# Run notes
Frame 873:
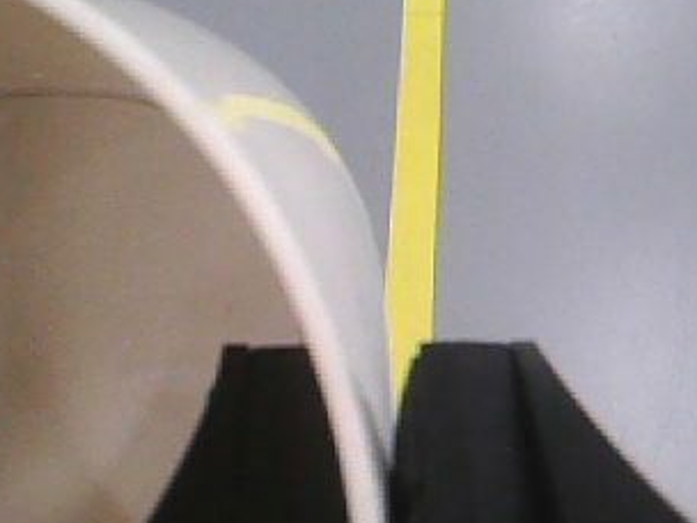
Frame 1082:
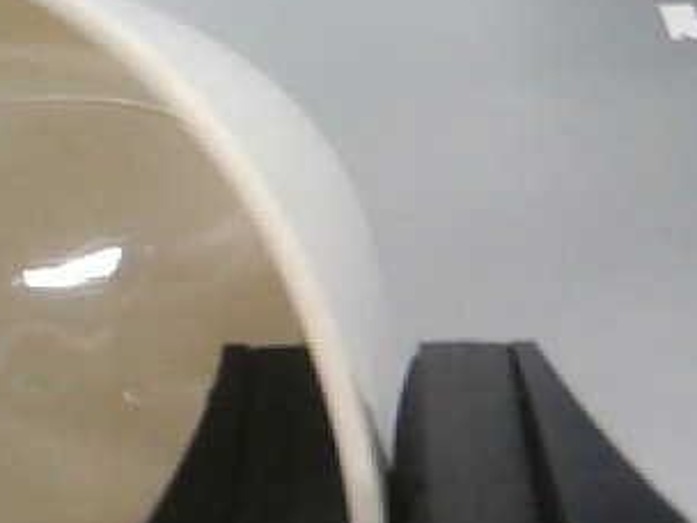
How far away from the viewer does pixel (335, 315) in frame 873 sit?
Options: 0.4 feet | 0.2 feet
0.4 feet
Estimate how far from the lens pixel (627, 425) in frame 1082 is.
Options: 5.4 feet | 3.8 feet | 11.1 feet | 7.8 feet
3.8 feet
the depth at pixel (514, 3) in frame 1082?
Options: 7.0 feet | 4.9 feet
4.9 feet
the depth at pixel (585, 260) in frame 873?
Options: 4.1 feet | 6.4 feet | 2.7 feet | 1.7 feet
4.1 feet
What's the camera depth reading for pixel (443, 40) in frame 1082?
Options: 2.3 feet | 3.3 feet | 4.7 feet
4.7 feet
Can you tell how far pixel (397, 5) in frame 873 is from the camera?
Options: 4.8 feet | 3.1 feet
4.8 feet
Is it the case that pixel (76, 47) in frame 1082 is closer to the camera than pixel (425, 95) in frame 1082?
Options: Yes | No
Yes
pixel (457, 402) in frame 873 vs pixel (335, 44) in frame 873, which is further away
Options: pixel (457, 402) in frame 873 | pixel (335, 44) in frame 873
pixel (335, 44) in frame 873
